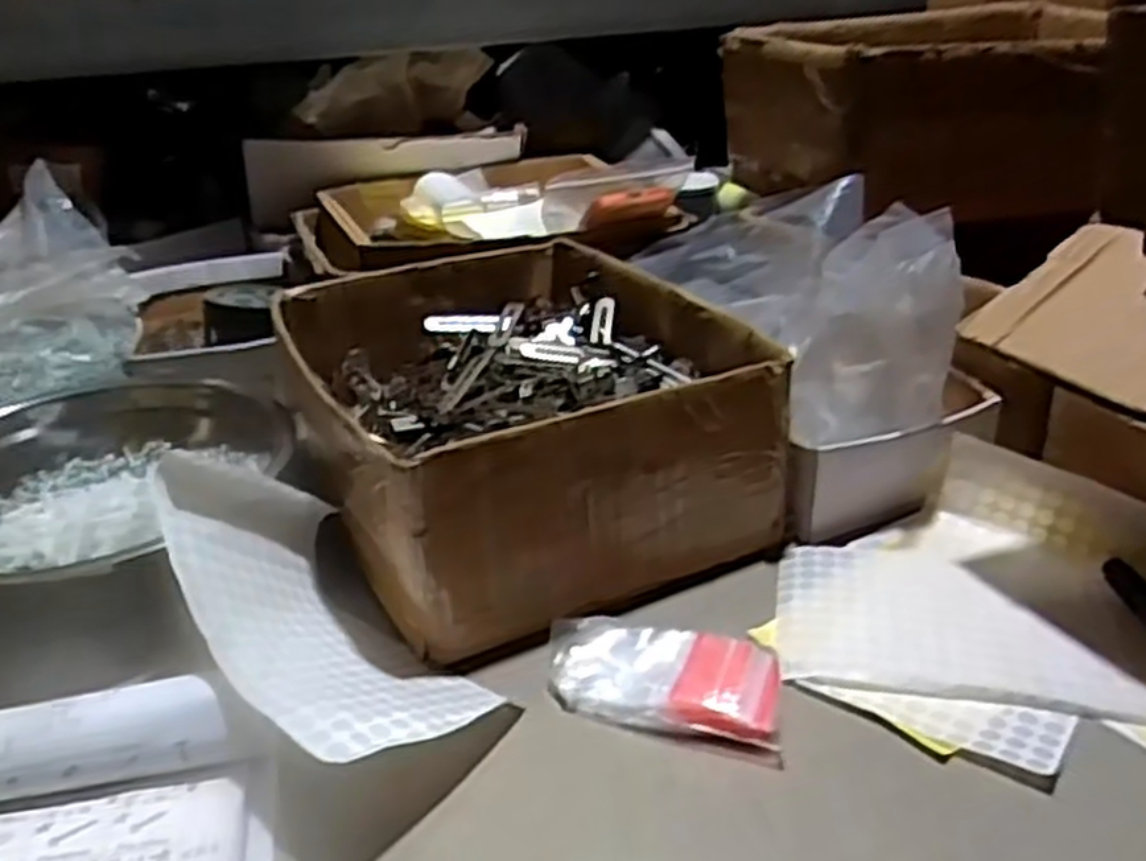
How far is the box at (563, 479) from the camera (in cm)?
67.5
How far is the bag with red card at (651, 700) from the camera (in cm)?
51.4
